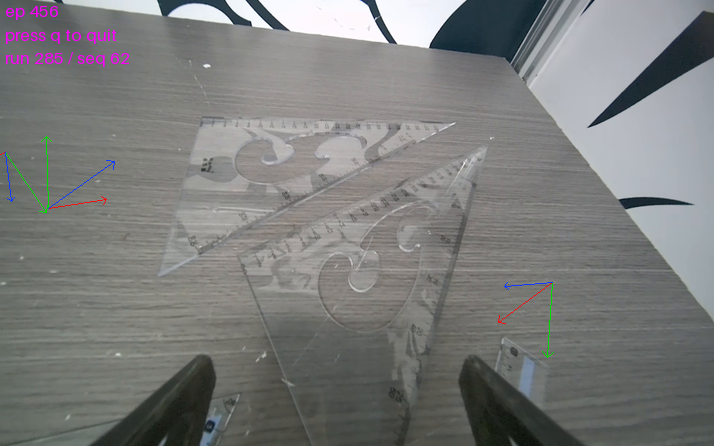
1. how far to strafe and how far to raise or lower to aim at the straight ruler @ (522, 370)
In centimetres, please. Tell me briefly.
Correction is 9.6 cm right and 4.0 cm down.
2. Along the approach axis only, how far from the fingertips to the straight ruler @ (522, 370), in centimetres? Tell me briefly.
Roughly 2.8 cm.
